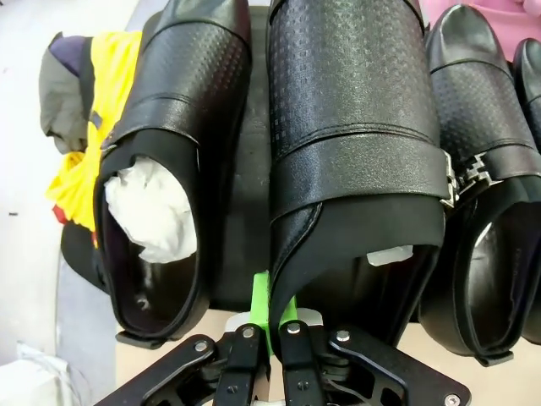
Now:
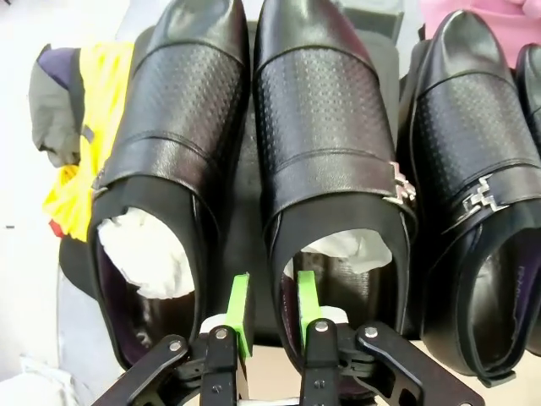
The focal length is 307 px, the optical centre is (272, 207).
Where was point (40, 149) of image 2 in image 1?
[47, 134]
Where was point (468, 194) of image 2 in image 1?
[464, 170]
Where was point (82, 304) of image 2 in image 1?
[82, 292]
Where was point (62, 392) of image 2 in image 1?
[57, 380]
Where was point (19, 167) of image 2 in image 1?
[25, 155]
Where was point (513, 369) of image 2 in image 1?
[510, 349]
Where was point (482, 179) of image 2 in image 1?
[477, 157]
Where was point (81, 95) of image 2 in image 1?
[91, 82]
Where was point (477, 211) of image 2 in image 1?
[472, 186]
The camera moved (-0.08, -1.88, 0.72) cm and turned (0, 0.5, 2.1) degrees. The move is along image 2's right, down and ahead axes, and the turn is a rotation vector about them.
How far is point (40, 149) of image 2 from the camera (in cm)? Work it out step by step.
Match in image 1: (47, 134)
Lens distortion: too large to triangulate
Depth by eye: about 59.1 cm
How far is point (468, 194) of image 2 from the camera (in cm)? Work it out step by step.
Match in image 1: (464, 170)
Lens distortion: too large to triangulate
Depth by eye: about 15.4 cm
